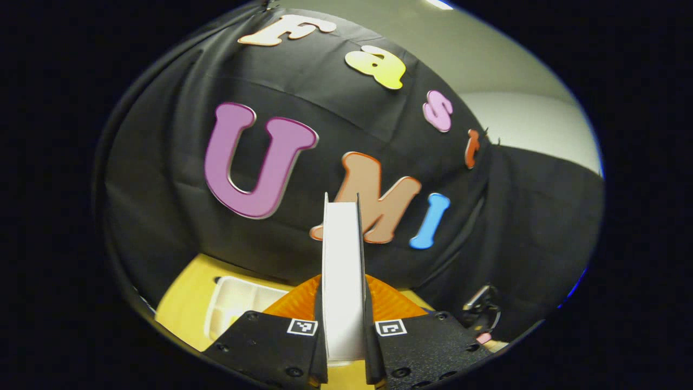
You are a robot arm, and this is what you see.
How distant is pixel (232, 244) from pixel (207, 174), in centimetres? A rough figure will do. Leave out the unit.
26
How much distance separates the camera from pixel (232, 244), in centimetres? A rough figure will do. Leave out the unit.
46
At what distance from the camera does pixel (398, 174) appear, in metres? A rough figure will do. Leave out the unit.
0.53
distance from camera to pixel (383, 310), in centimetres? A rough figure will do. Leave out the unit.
8
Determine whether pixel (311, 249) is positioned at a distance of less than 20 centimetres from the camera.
Nope
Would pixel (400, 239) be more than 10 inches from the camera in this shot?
Yep
